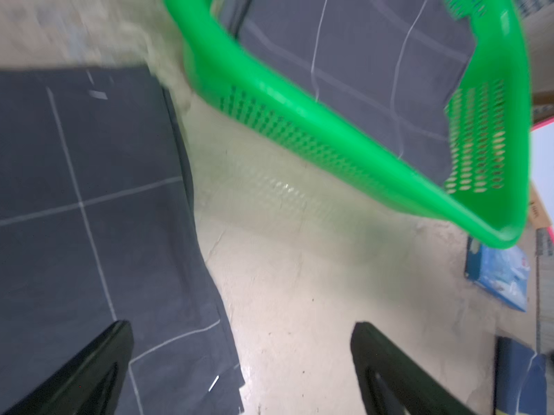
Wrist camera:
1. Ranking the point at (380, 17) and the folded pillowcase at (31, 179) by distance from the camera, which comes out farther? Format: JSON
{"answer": "point at (380, 17)"}
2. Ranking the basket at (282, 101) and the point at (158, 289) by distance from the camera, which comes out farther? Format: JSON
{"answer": "point at (158, 289)"}
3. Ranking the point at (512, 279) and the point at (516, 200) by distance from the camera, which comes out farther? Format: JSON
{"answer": "point at (512, 279)"}
